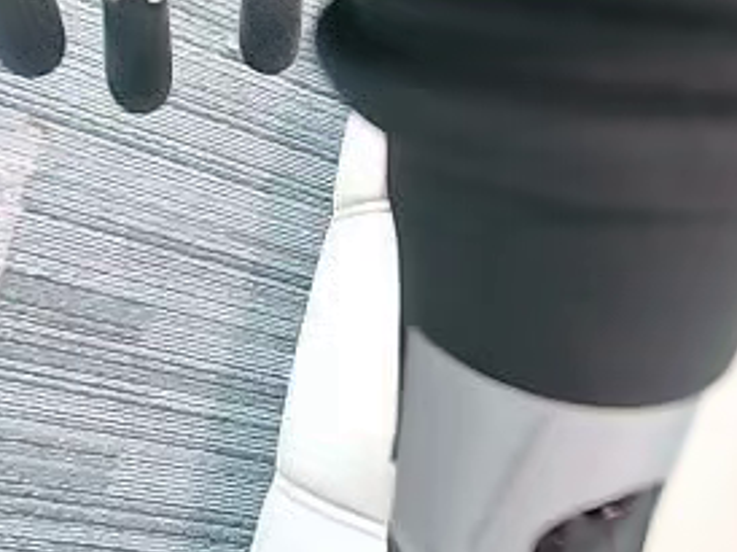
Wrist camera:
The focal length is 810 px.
| the surface at (289,504) depth (from camera) | 0.514m |
| front-most of the surface at (203,461), the surface at (636,502) | The surface at (636,502) |
| point-to-point distance the surface at (552,464)–the surface at (203,461) | 0.584m |
| closest between the surface at (108,346) and the surface at (426,39) | The surface at (426,39) |
| viewer distance to the surface at (552,464) | 0.073m |
| the surface at (114,337) camera range | 0.599m |
| direct distance the surface at (636,502)–the surface at (114,337) | 0.563m |
| distance the surface at (426,39) to the surface at (108,346) | 0.575m |
